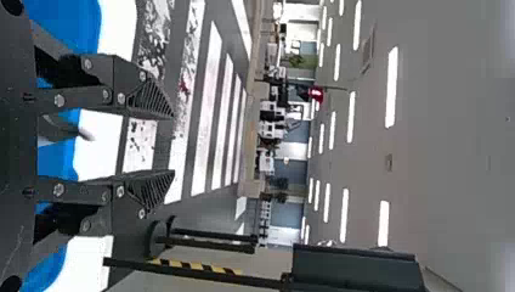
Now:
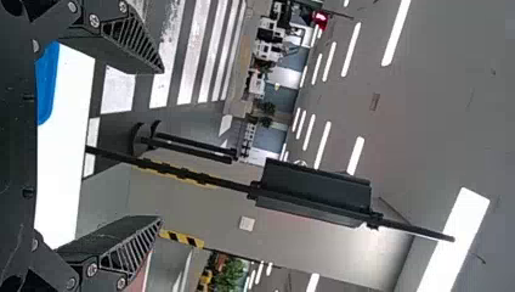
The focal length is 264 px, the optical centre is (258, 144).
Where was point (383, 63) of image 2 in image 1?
[386, 125]
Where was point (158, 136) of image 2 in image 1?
[174, 233]
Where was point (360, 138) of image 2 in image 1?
[383, 202]
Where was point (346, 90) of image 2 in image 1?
[356, 154]
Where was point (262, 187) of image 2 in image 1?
[294, 280]
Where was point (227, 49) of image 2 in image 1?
[234, 134]
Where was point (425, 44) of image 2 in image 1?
[423, 102]
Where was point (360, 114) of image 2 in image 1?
[376, 177]
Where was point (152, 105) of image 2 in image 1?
[167, 200]
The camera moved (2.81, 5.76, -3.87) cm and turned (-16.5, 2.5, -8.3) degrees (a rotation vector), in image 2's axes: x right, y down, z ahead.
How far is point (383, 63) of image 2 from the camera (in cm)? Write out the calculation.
Same point in image 1: (386, 125)
Lens distortion: small
With the camera's turn undone = (386, 125) rotated by (16.5, -2.5, 8.3) degrees = (386, 65)
Shift in x = 386 - 383 = 3 px, too small to triangulate
Depth: about 408.7 cm
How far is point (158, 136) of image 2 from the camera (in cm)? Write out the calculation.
Same point in image 1: (174, 233)
Lens distortion: small
With the camera's turn undone = (174, 233) rotated by (16.5, -2.5, 8.3) degrees = (159, 142)
Shift in y = 142 - 136 = 6 px, too small to triangulate
Depth: about 266.9 cm
